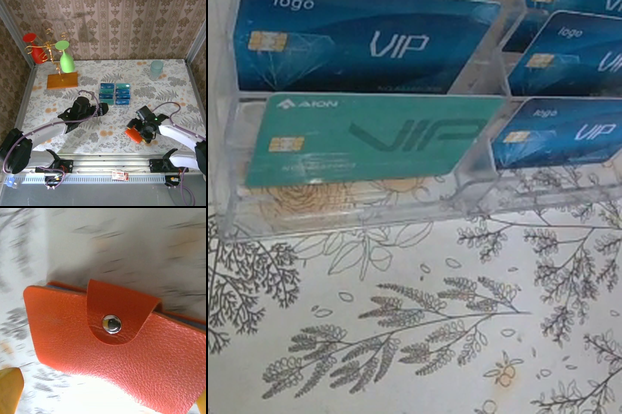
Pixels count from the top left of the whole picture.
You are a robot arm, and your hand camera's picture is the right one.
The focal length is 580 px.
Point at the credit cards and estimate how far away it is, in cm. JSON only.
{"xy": [367, 43], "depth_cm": 19.4}
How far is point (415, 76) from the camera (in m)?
0.22
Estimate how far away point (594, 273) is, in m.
0.28
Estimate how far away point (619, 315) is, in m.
0.28
